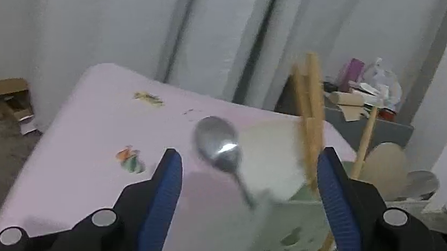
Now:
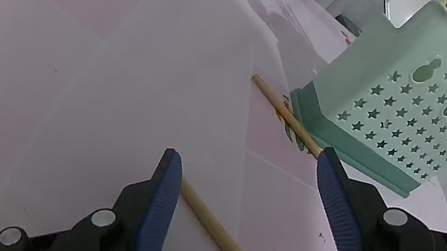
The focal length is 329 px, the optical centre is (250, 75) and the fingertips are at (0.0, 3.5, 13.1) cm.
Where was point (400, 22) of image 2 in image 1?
[257, 197]
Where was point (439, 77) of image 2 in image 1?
[304, 240]
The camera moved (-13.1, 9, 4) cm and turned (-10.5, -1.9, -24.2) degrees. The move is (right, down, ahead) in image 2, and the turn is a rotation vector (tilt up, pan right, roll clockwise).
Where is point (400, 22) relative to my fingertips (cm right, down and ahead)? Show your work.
In image 1: (257, 197)
Lens distortion: too large to triangulate
Depth by eye ≈ 23.3 cm
Right of the camera ≈ 11.5 cm
Down from the camera ≈ -4.1 cm
Offset = (right, down, depth) - fingertips = (11.5, -4.1, 23.3) - (0.0, 3.5, 13.1) = (11.5, -7.6, 10.2) cm
Would the fingertips close on that exact spot? no
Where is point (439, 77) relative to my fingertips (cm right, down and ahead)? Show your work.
In image 1: (304, 240)
Lens distortion: too large to triangulate
Depth by eye ≈ 21.5 cm
Right of the camera ≈ 13.9 cm
Down from the camera ≈ 0.1 cm
Offset = (right, down, depth) - fingertips = (13.9, 0.1, 21.5) - (0.0, 3.5, 13.1) = (13.9, -3.4, 8.4) cm
Would the fingertips close on that exact spot? no
